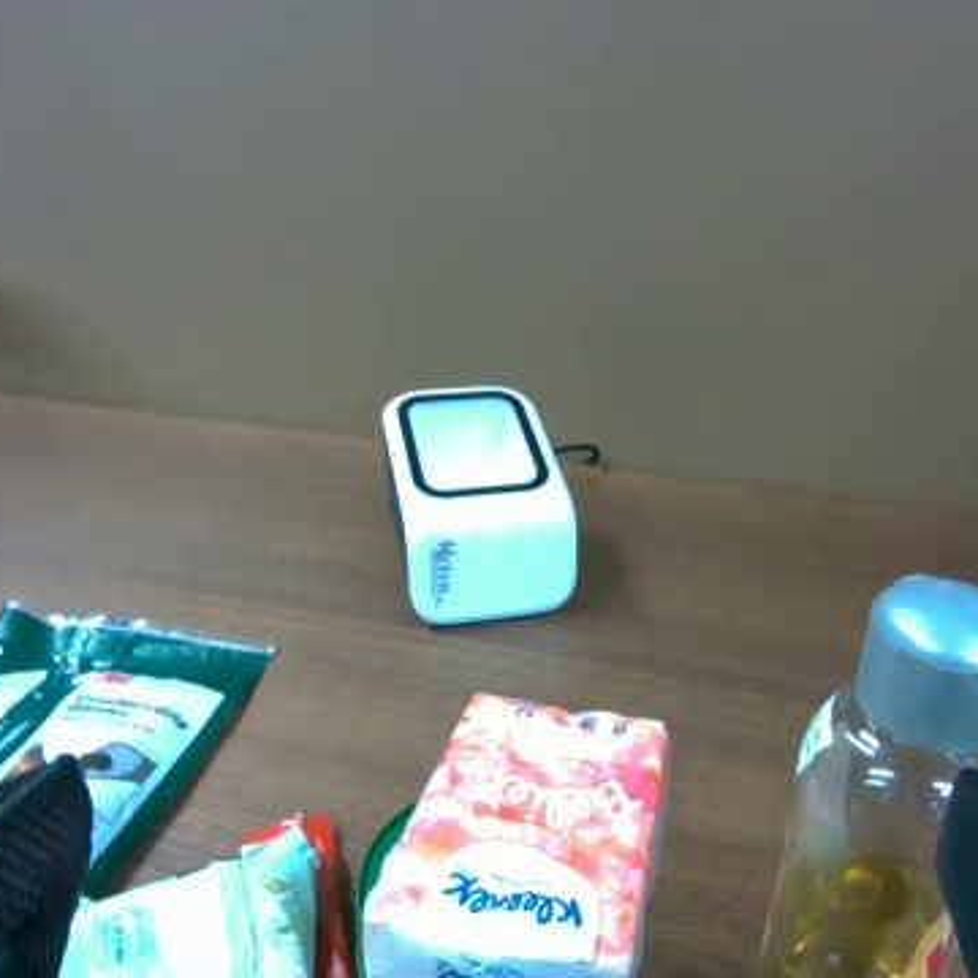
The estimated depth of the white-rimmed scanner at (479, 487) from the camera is 46 cm.
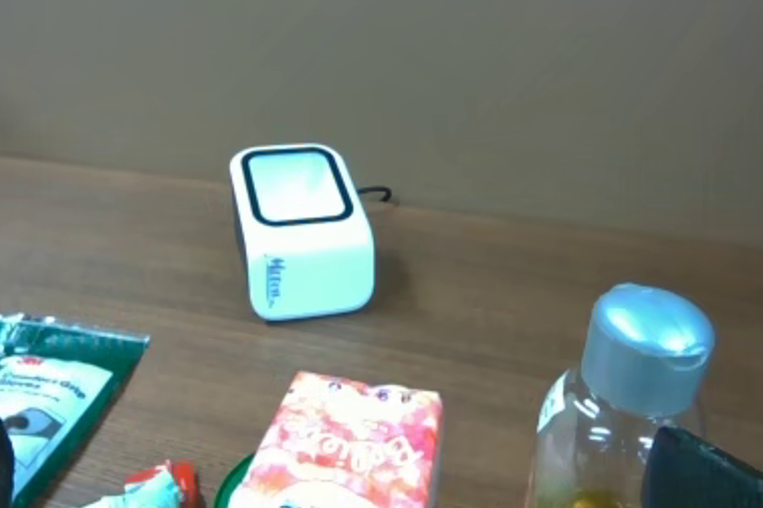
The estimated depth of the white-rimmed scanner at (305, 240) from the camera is 44 cm.
